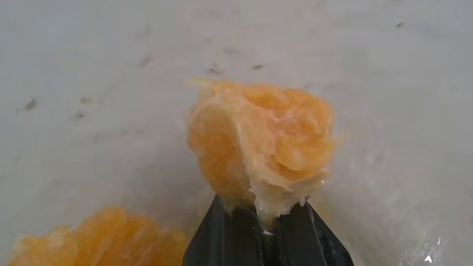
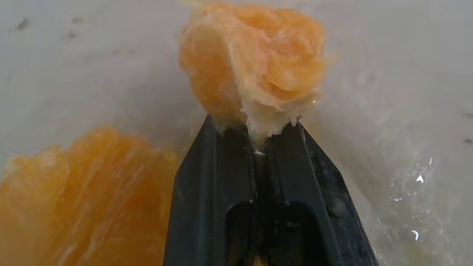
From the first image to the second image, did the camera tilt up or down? down
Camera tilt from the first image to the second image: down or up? down
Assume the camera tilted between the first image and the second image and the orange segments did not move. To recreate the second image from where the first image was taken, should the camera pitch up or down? down
